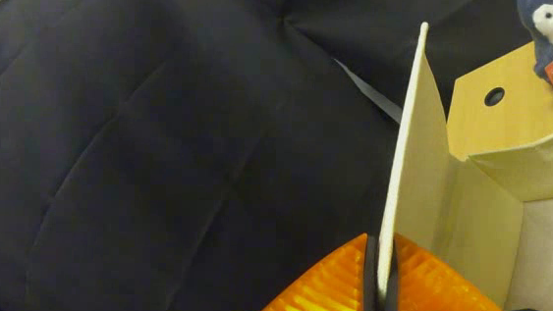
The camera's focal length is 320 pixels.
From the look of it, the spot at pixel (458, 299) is eight centimetres from the camera.
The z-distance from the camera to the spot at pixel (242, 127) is eighty-four centimetres.
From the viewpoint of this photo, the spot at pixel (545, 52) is thirty-four centimetres away.
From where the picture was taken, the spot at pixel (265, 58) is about ninety centimetres away.
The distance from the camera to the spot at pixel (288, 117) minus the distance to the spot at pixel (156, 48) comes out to twelve centimetres.
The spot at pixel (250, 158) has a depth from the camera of eighty-three centimetres.
